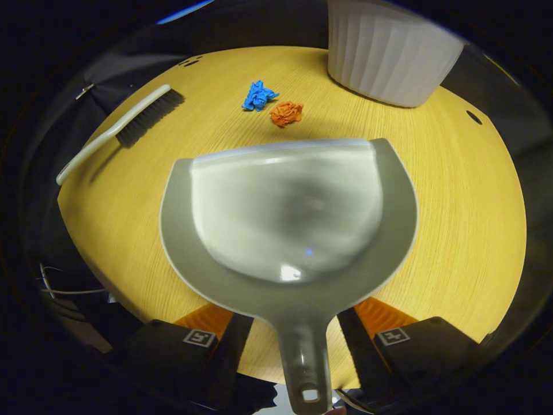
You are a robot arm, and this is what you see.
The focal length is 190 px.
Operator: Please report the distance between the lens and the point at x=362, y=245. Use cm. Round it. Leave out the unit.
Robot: 14
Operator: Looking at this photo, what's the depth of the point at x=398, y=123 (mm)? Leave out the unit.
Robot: 185
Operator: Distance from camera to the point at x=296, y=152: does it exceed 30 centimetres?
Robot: No.
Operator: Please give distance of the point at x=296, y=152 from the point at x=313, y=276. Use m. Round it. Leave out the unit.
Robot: 0.13
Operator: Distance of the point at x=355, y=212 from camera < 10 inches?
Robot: Yes.
